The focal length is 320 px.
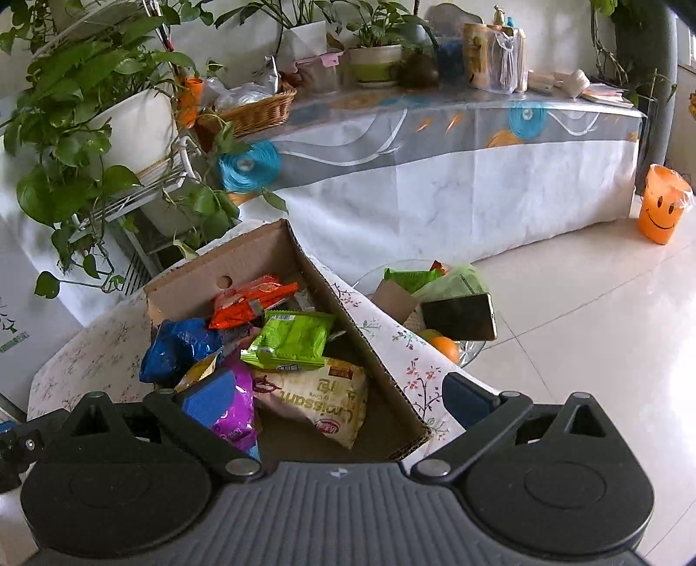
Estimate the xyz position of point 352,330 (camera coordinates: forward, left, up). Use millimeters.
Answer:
(275, -11, -28)

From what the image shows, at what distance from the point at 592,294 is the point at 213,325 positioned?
82.8 centimetres

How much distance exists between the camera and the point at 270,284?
327mm

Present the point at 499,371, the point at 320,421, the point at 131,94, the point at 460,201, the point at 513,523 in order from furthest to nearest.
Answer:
the point at 460,201 → the point at 499,371 → the point at 131,94 → the point at 320,421 → the point at 513,523

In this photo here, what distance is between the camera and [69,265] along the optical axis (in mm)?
441

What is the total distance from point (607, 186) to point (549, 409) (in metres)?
1.024

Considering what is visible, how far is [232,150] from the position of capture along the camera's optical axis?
0.467 meters

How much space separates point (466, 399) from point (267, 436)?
218 millimetres

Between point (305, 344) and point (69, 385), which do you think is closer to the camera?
point (305, 344)

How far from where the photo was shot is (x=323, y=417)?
23.6 centimetres

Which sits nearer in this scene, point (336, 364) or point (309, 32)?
point (336, 364)

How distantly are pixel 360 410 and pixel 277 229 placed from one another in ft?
0.738

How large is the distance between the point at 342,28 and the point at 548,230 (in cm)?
75.3

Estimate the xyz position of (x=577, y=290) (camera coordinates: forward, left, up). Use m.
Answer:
(0.649, -0.595, 0.018)

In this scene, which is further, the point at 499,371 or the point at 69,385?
the point at 499,371

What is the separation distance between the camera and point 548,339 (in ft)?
1.917

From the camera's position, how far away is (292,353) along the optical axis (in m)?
0.250

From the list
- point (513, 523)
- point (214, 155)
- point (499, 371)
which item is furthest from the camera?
point (499, 371)

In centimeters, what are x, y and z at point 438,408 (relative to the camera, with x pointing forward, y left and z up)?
(27.0, -8.9, -10.0)

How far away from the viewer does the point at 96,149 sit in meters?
0.304

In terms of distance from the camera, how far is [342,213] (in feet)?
1.989

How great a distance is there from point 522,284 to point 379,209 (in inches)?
15.83

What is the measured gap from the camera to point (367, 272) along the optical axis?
0.703 m
